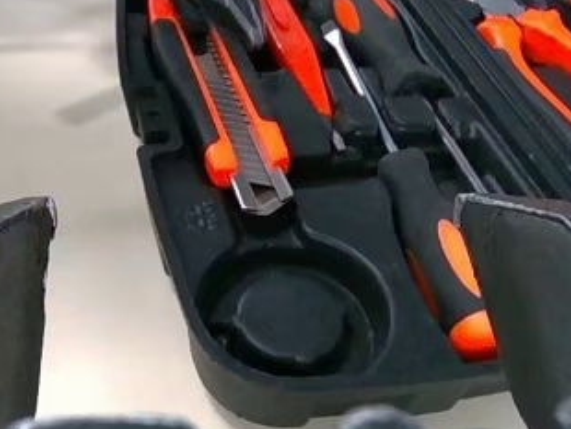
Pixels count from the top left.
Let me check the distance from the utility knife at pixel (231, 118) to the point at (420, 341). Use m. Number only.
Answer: 0.110
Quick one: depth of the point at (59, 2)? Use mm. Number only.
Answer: 374
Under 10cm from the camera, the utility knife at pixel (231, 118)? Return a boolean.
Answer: false
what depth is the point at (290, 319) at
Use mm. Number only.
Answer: 227
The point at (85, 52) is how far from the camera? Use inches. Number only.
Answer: 13.5
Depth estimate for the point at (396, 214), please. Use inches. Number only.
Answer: 10.4
